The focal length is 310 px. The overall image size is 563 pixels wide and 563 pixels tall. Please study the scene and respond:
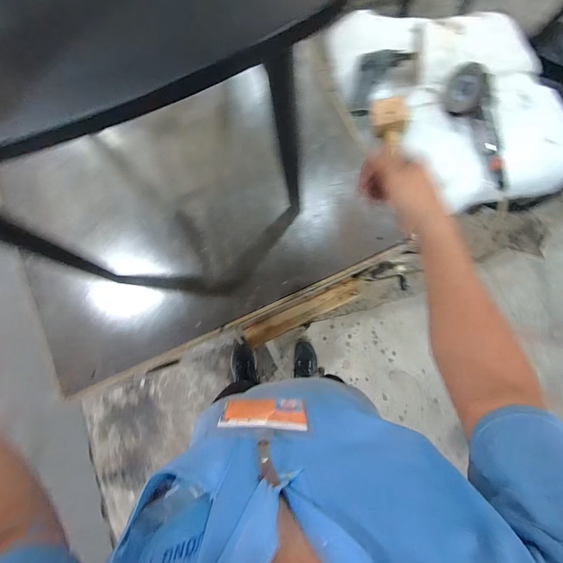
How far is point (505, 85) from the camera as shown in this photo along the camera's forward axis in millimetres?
746

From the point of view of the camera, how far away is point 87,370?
2.101 ft

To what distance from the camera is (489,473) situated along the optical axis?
24.6 centimetres

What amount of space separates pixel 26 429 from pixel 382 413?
4.549 ft

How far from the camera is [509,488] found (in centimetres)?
22.3

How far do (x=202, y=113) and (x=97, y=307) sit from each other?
485mm

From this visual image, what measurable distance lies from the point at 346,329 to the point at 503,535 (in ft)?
3.80

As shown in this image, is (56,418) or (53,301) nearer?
(53,301)

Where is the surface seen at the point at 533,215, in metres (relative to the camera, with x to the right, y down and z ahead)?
(1.148, -0.300, 1.356)

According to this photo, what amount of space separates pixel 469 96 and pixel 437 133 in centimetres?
9.3

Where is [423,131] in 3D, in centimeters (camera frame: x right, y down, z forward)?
(35.4, -37.2, 74.5)

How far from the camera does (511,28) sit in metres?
0.74

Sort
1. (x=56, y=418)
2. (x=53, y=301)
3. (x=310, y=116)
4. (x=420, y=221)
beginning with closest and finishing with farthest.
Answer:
(x=420, y=221) < (x=53, y=301) < (x=310, y=116) < (x=56, y=418)

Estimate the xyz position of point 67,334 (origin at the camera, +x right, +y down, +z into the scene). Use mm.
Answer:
(-436, 108, 644)

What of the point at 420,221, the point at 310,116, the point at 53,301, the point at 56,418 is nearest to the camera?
the point at 420,221

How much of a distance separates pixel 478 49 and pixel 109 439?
1.72 metres

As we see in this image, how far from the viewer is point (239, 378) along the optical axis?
1258mm

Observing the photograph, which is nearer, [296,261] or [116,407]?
[296,261]

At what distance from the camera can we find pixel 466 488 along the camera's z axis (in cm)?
21.9

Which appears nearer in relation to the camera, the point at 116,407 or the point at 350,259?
the point at 350,259

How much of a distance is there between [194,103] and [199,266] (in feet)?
1.24

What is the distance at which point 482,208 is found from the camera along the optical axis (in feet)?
4.47

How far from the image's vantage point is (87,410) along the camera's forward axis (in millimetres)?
1265
